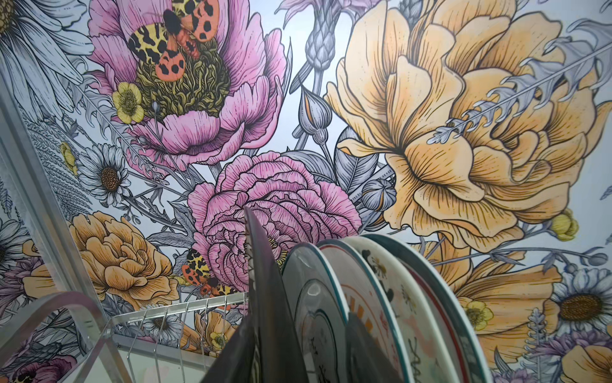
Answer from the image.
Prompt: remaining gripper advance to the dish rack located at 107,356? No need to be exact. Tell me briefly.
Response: Around 0.09 m to go.

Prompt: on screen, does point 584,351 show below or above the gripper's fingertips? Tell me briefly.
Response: In the frame, point 584,351 is below the gripper's fingertips.

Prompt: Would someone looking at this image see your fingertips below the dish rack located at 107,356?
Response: No.

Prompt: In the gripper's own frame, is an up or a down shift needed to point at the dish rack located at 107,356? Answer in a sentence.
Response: In gripper coordinates, the vertical direction toward the dish rack located at 107,356 is down.

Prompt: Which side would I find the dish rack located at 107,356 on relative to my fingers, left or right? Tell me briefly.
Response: My answer: left.

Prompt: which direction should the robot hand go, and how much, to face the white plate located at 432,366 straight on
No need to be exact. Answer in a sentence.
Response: Move 0.08 m right and 0.04 m down to align with the white plate located at 432,366.

